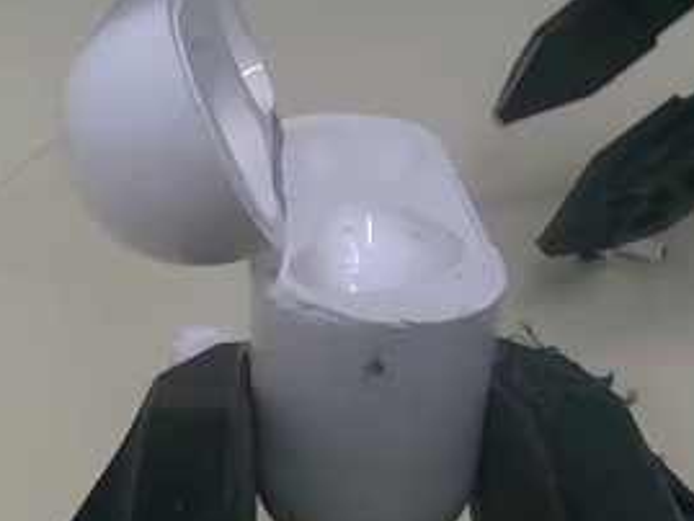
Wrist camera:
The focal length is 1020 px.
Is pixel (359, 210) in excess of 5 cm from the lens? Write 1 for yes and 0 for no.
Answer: 1
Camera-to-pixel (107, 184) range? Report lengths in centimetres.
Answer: Roughly 8.0 cm.
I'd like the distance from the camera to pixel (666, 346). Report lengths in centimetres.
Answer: Roughly 26.3 cm.
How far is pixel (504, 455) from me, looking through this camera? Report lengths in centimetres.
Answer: Roughly 8.2 cm.
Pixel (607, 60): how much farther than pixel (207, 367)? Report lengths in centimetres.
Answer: Roughly 20.0 cm.
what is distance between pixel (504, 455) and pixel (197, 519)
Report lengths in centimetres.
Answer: Roughly 2.7 cm.
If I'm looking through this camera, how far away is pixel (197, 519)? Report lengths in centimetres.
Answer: Roughly 6.8 cm.
